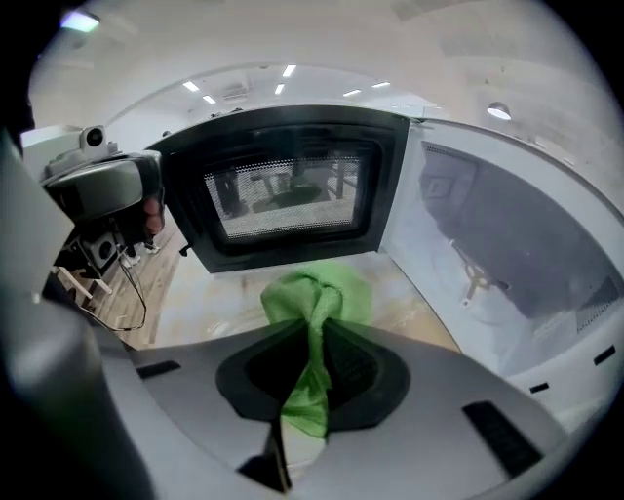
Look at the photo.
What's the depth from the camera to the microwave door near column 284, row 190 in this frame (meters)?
0.197

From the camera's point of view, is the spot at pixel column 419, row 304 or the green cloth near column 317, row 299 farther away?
spot at pixel column 419, row 304

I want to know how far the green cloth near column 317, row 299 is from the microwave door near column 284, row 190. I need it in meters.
0.153

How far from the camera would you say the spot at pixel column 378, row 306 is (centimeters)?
21.6

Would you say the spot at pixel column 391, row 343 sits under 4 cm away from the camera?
no

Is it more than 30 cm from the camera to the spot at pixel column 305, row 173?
no

